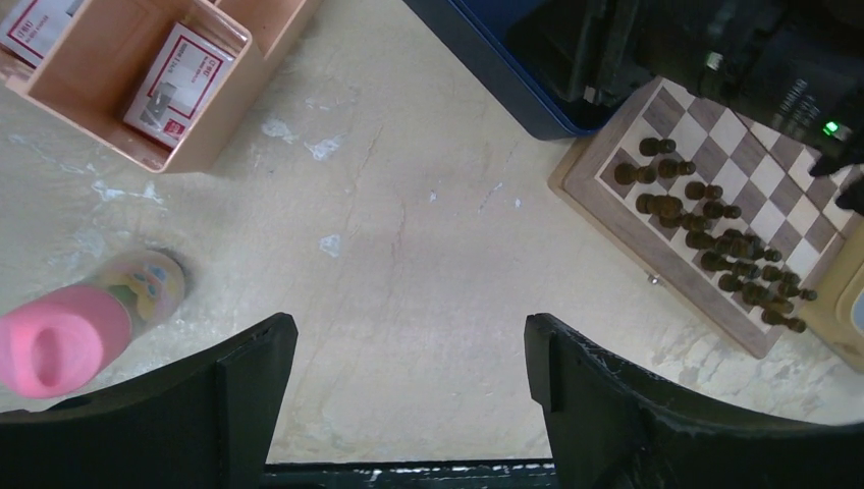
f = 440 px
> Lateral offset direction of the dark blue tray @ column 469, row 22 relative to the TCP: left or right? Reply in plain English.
Measured against the claw, the dark blue tray @ column 469, row 22 lies right.
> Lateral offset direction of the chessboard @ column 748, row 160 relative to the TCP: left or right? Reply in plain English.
Measured against the claw, the chessboard @ column 748, row 160 lies right.
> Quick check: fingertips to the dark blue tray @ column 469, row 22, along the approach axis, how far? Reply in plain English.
Looking down the gripper's axis, the fingertips are behind the dark blue tray @ column 469, row 22 by 20.6 cm.
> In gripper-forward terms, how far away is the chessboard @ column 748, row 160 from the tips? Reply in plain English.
The forward offset of the chessboard @ column 748, row 160 from the gripper's fingertips along the approach axis is 23.1 cm.
